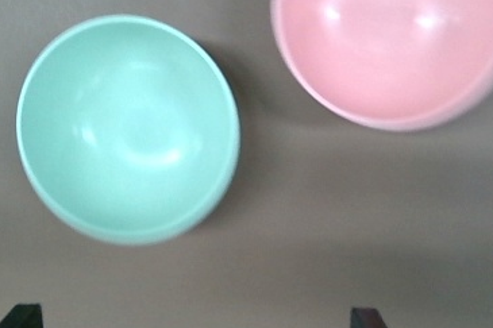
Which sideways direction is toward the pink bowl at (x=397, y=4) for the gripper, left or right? right
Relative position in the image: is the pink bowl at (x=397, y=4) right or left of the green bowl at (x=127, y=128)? right
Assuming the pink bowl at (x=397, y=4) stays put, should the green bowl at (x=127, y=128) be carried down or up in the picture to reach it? up
